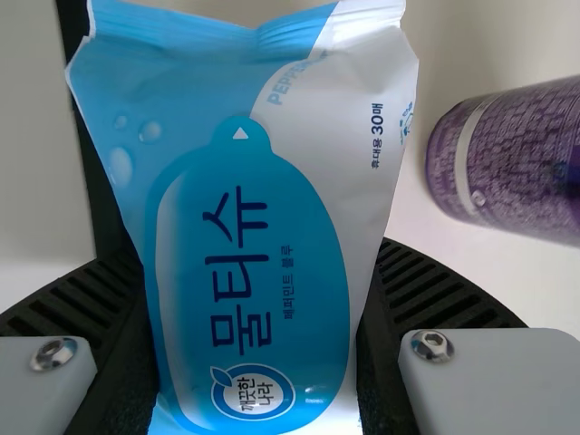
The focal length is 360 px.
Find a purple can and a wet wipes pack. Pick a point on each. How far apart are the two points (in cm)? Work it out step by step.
Purple can: at (502, 163), depth ~ 11.4 cm
Wet wipes pack: at (250, 144), depth ~ 6.9 cm
Offset in the image plane ~ 7.7 cm
Depth offset = 11.4 - 6.9 = 4.5 cm
Distance = sqrt(offset in the image plane**2 + depth offset**2) = sqrt(7.7**2 + 4.5**2) = 8.9 cm
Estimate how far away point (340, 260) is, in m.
0.08
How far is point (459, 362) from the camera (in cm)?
5.8
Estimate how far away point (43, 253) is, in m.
0.12
